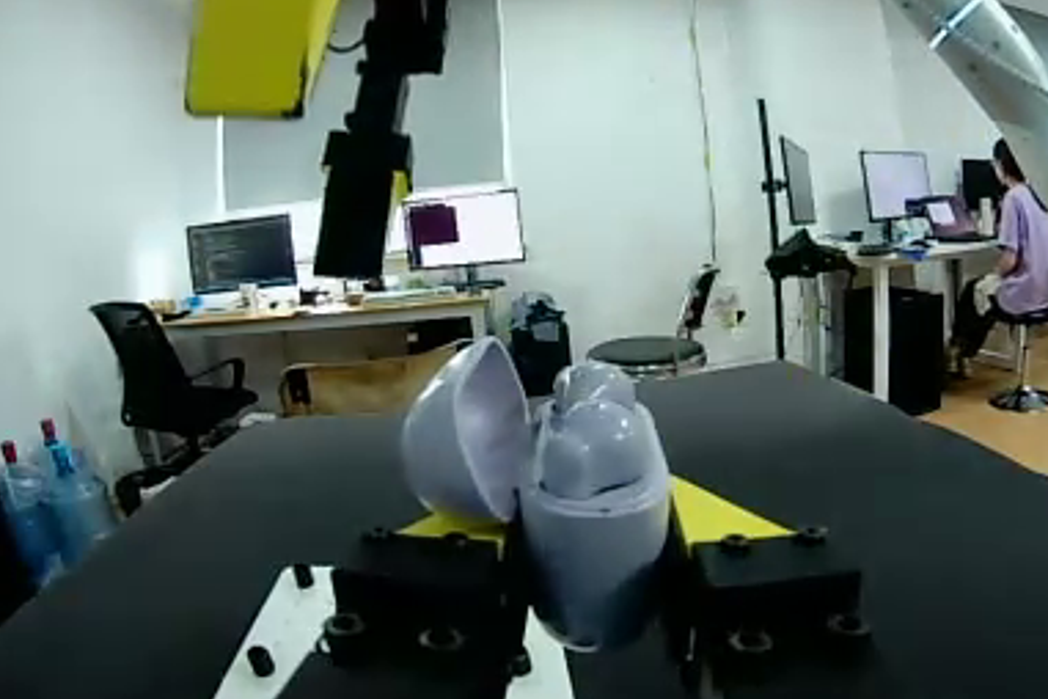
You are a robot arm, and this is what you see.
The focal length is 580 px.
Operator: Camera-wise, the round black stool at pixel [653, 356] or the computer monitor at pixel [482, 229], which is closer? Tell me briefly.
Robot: the round black stool
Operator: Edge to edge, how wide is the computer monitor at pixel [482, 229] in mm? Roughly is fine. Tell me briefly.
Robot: Approximately 317mm.
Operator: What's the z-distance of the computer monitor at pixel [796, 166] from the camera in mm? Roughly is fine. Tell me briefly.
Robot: Roughly 2317mm from the viewpoint.
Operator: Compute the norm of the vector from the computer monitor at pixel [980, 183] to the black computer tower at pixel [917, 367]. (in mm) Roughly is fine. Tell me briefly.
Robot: I get 1361mm.
